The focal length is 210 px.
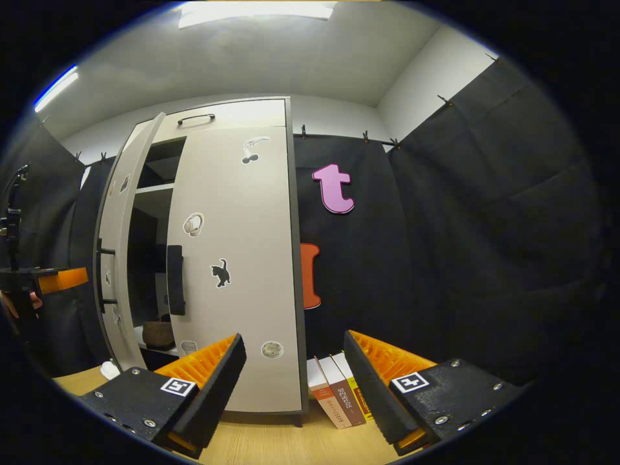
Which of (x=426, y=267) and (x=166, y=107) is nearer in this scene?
(x=426, y=267)

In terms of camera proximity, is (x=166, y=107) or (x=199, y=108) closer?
(x=199, y=108)

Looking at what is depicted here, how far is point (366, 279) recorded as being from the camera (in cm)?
85.7

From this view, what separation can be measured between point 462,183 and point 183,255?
0.91 metres

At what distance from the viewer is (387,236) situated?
897 millimetres

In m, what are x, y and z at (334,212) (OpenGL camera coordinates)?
(0.115, 0.102, -0.935)

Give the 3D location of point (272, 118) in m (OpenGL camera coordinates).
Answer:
(-0.088, 0.336, -0.453)

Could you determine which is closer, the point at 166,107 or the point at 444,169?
the point at 444,169

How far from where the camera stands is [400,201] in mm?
955

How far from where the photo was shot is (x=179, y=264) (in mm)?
307

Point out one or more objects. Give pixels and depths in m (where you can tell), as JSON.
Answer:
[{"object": "wooden floor", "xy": [263, 445]}, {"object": "shoe cabinet", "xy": [239, 116], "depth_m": 0.444}]

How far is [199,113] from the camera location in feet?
1.43

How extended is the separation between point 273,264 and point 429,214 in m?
0.75

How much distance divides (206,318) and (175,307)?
0.06 m

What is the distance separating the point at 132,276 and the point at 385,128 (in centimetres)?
231.0

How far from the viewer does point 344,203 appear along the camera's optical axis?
949 mm

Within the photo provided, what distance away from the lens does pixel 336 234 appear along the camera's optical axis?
91.6 centimetres

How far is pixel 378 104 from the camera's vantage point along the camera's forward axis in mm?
1833
